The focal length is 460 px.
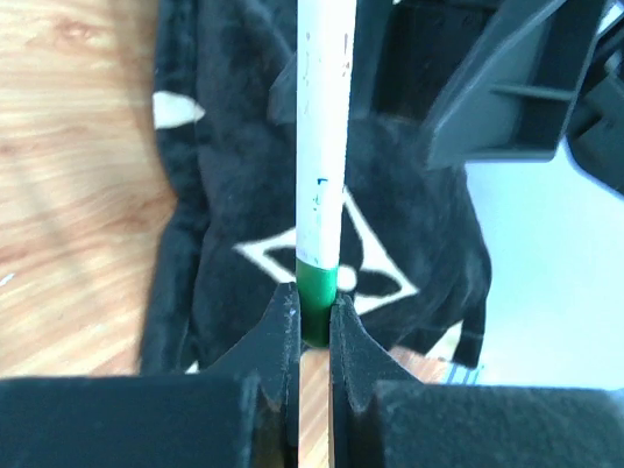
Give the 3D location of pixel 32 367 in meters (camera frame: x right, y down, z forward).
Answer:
(-0.176, 0.084, 0.284)

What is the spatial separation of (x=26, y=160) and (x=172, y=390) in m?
0.372

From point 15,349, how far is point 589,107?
14.14 inches

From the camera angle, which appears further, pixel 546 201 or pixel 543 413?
pixel 546 201

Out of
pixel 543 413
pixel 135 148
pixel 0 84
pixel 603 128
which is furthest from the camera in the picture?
pixel 135 148

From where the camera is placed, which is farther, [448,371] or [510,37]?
[448,371]

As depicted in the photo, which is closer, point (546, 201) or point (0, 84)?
point (0, 84)

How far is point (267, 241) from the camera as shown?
0.344 m

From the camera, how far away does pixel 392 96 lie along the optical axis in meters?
0.213

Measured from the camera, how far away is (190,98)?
1.401 ft

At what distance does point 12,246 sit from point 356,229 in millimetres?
243

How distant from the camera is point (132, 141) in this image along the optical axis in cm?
42.1

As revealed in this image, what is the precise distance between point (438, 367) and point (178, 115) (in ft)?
1.655

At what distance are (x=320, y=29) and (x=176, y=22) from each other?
405 mm

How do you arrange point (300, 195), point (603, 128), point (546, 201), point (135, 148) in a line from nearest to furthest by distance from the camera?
point (300, 195) < point (603, 128) < point (135, 148) < point (546, 201)

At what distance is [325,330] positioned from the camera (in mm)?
106

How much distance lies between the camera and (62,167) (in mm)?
358

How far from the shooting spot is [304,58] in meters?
0.101

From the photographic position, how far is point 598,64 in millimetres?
227

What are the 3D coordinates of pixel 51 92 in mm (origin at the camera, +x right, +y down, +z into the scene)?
(-216, -117, 379)

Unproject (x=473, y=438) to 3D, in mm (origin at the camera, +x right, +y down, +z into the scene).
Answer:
(11, 14, 31)

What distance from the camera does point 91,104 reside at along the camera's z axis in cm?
40.4

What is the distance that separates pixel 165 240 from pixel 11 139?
0.440 feet
